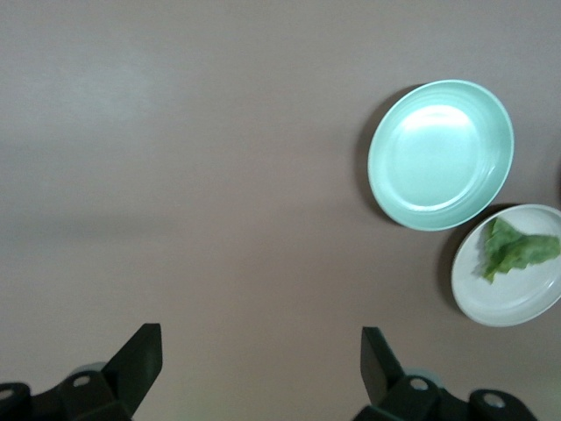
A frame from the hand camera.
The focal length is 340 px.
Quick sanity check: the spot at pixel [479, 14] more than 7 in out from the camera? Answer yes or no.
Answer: yes
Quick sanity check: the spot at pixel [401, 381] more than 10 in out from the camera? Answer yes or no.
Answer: no
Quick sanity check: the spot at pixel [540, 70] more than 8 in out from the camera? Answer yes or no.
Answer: yes
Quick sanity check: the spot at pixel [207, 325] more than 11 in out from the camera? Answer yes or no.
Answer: yes
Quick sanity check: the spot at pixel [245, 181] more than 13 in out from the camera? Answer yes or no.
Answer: yes
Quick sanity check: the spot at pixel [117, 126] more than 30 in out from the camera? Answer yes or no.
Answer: no
